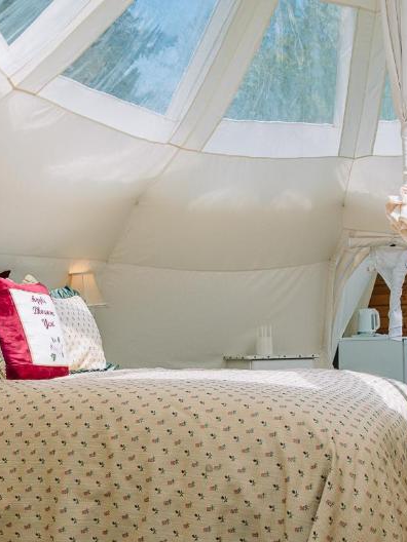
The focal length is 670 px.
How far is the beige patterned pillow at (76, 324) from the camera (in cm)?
310.9
